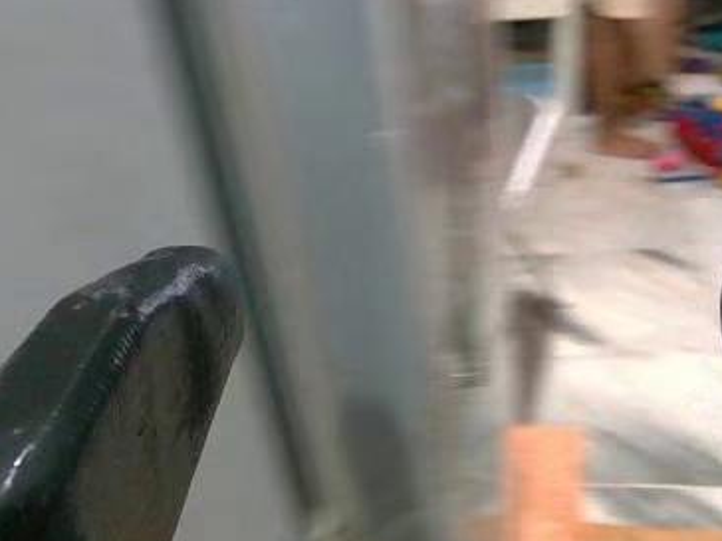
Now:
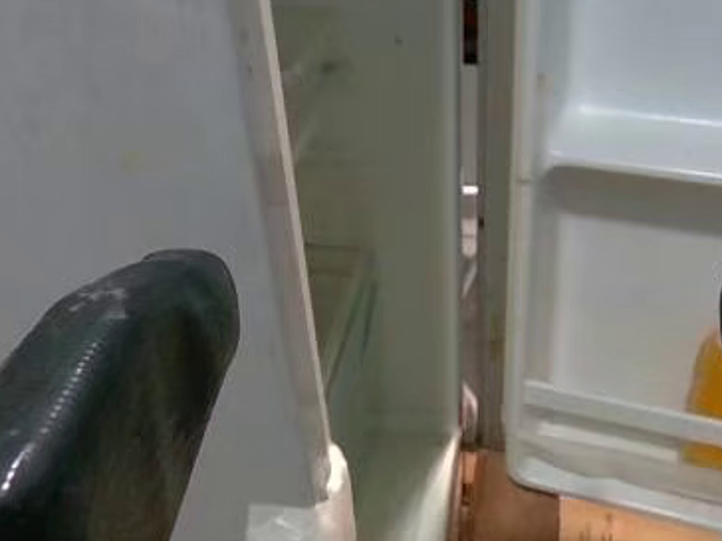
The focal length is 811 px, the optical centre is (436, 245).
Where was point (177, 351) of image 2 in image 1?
on the gripper
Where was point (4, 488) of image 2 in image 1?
on the gripper
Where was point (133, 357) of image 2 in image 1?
on the gripper
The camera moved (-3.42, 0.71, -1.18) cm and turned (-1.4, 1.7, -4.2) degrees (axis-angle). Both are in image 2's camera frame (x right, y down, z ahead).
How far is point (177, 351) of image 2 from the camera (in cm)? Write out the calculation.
In image 1: it moves with the camera, so can't triangulate
Depth ~ 8.2 cm
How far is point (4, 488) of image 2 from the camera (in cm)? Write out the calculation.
In image 1: it moves with the camera, so can't triangulate
Depth ~ 6.1 cm
